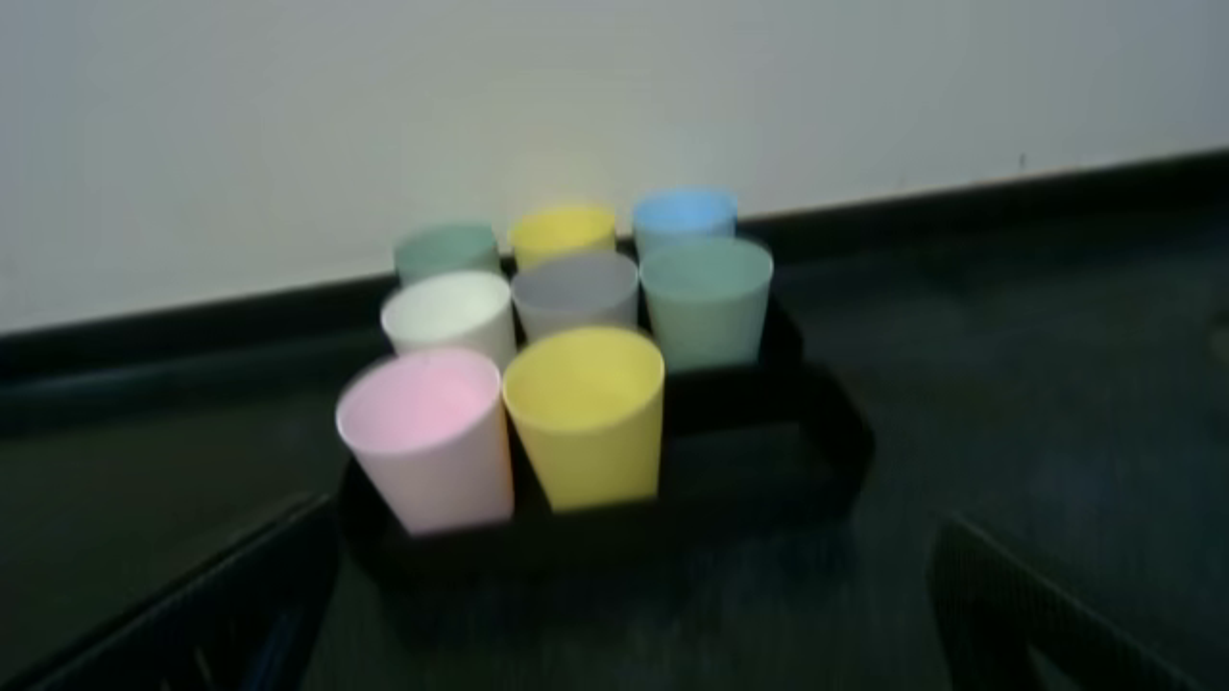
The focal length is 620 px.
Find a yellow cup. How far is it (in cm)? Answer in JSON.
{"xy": [586, 377], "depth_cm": 31.8}
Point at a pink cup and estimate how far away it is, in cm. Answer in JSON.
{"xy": [419, 405], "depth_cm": 31.0}
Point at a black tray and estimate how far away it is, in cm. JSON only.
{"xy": [765, 434], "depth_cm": 35.8}
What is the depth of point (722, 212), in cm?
43.1
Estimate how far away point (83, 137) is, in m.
0.42
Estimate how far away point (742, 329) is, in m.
0.34
